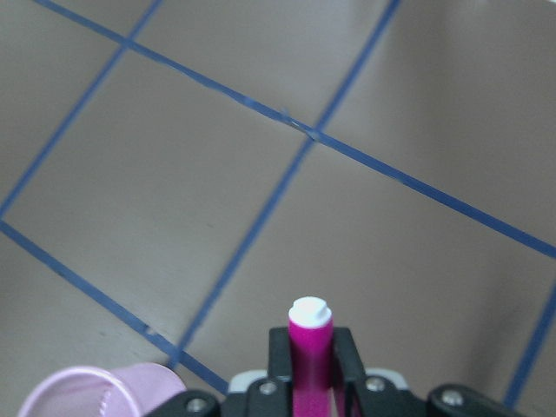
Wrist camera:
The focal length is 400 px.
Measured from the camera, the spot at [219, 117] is 16.3 in away.
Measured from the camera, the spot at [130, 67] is 17.6 in away.
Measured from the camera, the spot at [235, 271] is 14.4 in away.
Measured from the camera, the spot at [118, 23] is 18.4 in away.
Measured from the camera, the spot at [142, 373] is 12.3 in away.
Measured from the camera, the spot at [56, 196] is 16.3 in away.
